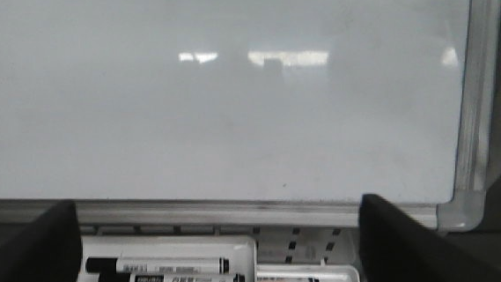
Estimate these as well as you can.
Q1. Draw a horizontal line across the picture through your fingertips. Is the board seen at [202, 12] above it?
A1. Yes.

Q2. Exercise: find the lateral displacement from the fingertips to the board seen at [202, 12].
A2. 1.1 centimetres to the left, approximately.

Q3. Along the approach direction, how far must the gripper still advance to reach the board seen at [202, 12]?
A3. About 18.7 centimetres.

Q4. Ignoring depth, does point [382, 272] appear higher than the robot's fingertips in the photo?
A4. No.

